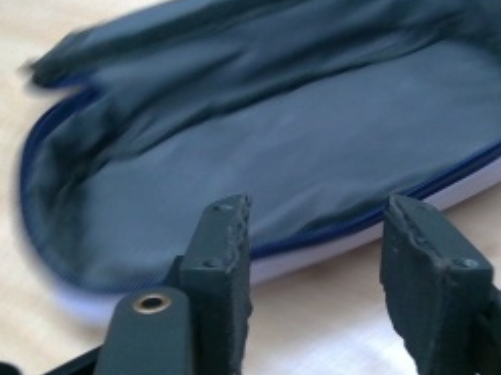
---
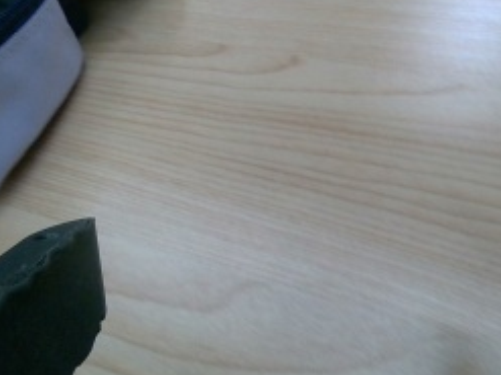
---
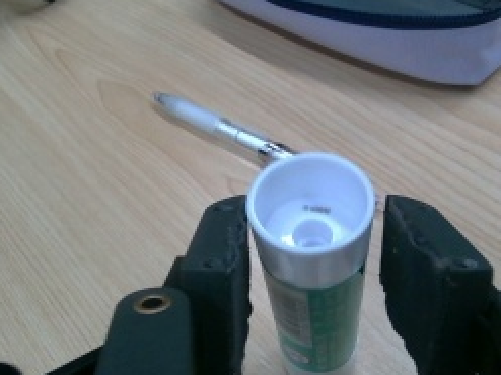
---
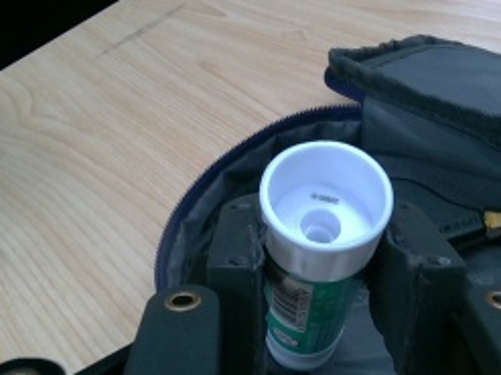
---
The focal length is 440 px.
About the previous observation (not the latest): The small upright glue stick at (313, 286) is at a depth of 0.08 metres.
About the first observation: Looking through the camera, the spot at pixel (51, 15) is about 0.32 metres away.
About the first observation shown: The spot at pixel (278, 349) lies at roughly 0.15 metres from the camera.
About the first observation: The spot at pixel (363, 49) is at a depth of 0.23 metres.
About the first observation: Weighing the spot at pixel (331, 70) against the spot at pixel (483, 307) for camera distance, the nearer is the spot at pixel (483, 307).
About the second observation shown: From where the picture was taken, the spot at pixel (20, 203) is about 0.17 metres away.
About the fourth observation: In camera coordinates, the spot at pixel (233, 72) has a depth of 0.30 metres.
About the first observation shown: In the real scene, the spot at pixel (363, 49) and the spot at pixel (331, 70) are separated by 0.02 metres, point to point.
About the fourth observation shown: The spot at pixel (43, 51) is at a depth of 0.39 metres.
